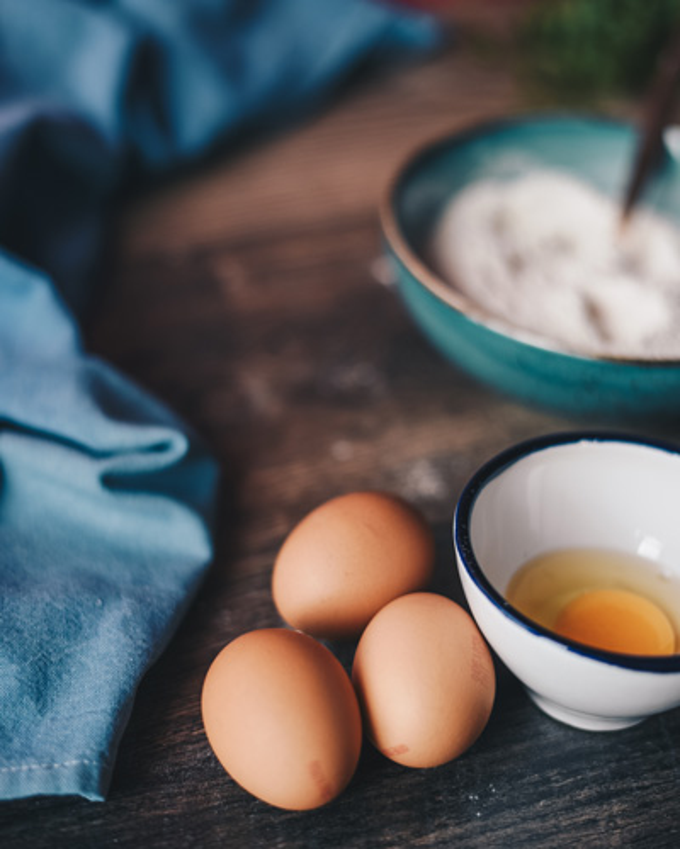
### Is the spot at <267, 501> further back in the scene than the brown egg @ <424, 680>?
yes

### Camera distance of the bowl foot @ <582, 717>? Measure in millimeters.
412 mm

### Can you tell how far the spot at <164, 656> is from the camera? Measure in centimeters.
44 cm

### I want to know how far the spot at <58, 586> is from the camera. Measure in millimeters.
448 mm

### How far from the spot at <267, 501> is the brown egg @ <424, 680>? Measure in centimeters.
14 cm

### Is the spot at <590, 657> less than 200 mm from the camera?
no

